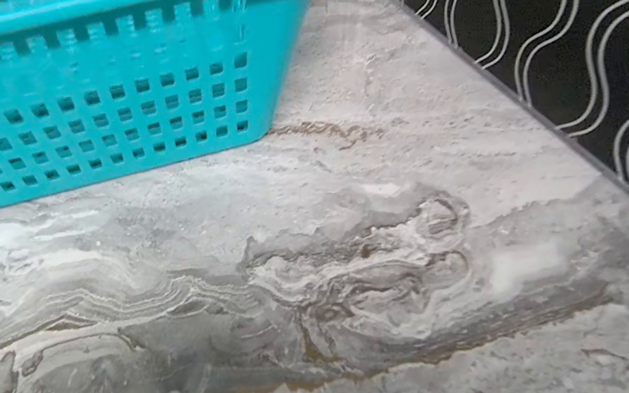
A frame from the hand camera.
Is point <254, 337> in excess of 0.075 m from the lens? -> yes
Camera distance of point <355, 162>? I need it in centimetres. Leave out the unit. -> 24.3
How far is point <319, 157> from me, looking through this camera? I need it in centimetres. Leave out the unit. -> 24.4
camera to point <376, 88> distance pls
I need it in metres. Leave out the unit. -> 0.286
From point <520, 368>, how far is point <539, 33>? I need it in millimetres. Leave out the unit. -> 180
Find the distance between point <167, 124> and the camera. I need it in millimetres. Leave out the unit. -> 214
